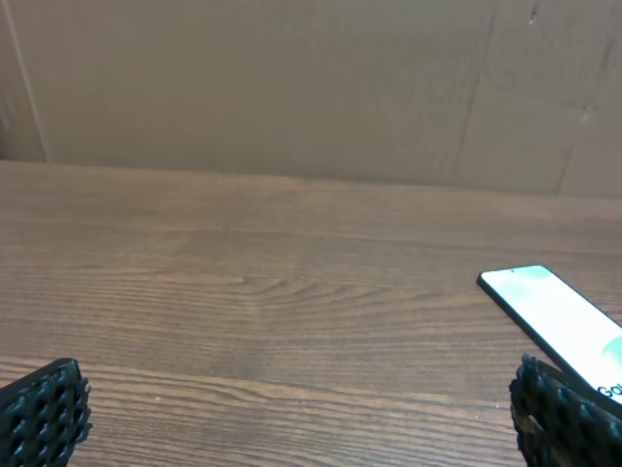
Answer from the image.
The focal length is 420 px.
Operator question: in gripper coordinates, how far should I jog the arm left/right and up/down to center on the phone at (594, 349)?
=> Shift 0.236 m to the right and 0.149 m down.
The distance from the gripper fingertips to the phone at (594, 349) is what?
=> 0.332 m away.
